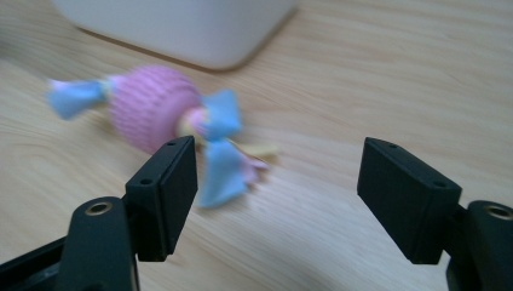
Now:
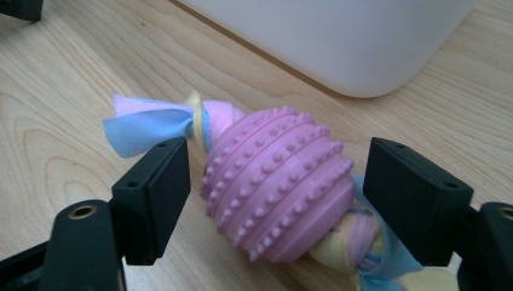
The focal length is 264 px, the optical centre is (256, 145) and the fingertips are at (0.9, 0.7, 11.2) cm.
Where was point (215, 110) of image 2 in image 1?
[119, 78]
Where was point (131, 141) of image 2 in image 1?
[66, 103]
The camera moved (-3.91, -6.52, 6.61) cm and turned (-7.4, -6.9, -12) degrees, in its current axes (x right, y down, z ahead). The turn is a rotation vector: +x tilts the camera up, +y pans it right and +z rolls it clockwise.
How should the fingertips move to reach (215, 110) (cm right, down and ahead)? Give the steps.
Match in image 1: (119, 78)
Lens distortion: small
With the camera's turn undone = (119, 78) rotated by (7.4, 6.9, 12) degrees = (172, 21)
Disparity in y = 21 - 110 = -89 px
Pixels from centre = 21 - 145 = -124 px
Depth = (focal length * move down - pixels from centre * move ahead) / disparity = (264 * (-6.52) - (-124) * 6.61) / (-89) = (-1721.28 - (-819.64)) / (-89) = -901.64 / (-89) = 10.1 cm
Right of the camera = (x - centre x) * depth / focal length = (215 - 256) * 10.1 / 264 = -1.6 cm
Down from the camera = (y - centre y) * depth / focal length = (110 - 145) * 10.1 / 264 = -1.3 cm
Offset = (right, down, depth) - fingertips = (-1.6, -1.3, 10.1) - (0.9, 0.7, 11.2) = (-2.5, -2.0, -1.1) cm
If I closed now, would that point be between the fingertips? no
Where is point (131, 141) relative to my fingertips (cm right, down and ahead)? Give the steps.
Match in image 1: (66, 103)
Lens distortion: small
With the camera's turn undone = (66, 103) rotated by (7.4, 6.9, 12) degrees = (120, 37)
Disparity in y = 37 - 141 = -104 px
Pixels from centre = 37 - 145 = -108 px
Depth = (focal length * move down - pixels from centre * move ahead) / disparity = (264 * (-6.52) - (-108) * 6.61) / (-104) = (-1721.28 - (-713.88)) / (-104) = -1007.4 / (-104) = 9.7 cm
Right of the camera = (x - centre x) * depth / focal length = (131 - 256) * 9.7 / 264 = -4.6 cm
Down from the camera = (y - centre y) * depth / focal length = (141 - 145) * 9.7 / 264 = -0.1 cm
Offset = (right, down, depth) - fingertips = (-4.6, -0.1, 9.7) - (0.9, 0.7, 11.2) = (-5.5, -0.8, -1.5) cm
If I closed now, would that point be between the fingertips? no
